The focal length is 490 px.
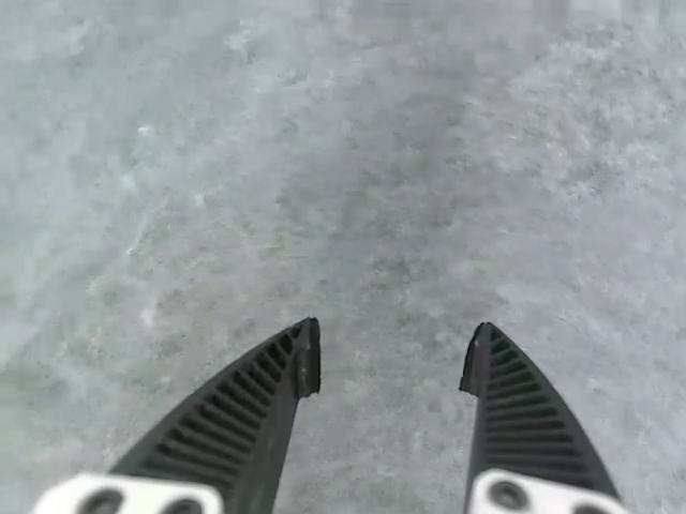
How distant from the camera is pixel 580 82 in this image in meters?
0.207

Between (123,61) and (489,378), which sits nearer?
(489,378)

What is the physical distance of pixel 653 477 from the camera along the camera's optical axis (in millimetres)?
195

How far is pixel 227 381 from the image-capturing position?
101 millimetres

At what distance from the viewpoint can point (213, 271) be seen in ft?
0.626

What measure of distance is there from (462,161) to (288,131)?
0.072 meters

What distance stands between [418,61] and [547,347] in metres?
0.128

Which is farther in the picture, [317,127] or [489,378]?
[317,127]

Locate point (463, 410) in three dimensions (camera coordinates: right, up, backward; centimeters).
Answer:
(4.9, -6.3, -19.2)

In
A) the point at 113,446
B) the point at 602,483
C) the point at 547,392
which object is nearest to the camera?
the point at 602,483

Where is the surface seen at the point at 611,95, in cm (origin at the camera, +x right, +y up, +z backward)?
(11.6, 6.6, -20.8)

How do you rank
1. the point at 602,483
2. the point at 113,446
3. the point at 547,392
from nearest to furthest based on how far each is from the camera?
the point at 602,483
the point at 547,392
the point at 113,446

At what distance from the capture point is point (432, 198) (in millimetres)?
199

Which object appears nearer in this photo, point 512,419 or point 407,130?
point 512,419

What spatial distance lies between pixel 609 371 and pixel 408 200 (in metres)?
0.107

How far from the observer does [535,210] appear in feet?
0.660

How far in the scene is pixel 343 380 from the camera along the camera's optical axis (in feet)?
0.628

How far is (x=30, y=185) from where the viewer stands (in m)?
0.188

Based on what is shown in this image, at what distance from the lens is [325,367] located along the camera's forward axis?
0.628ft

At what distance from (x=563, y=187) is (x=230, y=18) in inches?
6.00

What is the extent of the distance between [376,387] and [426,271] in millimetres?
50

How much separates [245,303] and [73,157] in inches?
3.44

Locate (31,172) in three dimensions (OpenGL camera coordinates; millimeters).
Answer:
(-118, 30, -189)
